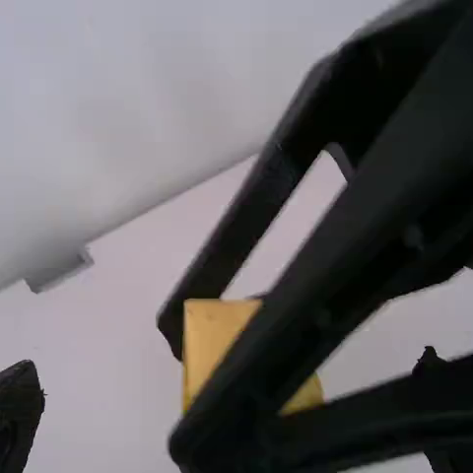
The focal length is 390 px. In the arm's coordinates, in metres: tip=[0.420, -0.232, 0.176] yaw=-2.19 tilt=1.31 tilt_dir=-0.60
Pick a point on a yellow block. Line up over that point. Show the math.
Yellow block: pixel (207, 340)
Where the gripper would land: (229, 379)
Offset right in the picture ≈ -0.003 m
Offset up in the picture ≈ -0.003 m
Picture right, in the arm's axes = (cos(yaw), sin(yaw)) = (cos(-2.19), sin(-2.19)) = (-0.580, -0.814)
Picture up, in the arm's axes = (-sin(yaw), cos(yaw)) = (0.814, -0.580)
Move = offset right × picture right + offset up × picture up = -0.003 × (-0.580, -0.814) + (-0.003) × (0.814, -0.580) = (-0.001, 0.004) m
New position = tip + move = (0.420, -0.232) + (-0.001, 0.004) = (0.419, -0.228) m
Distance to move = √((-0.001)² + 0.004²) = 0.004 m
Lined up before the move (within 0.02 m)? 0.004 < 0.02, so yes
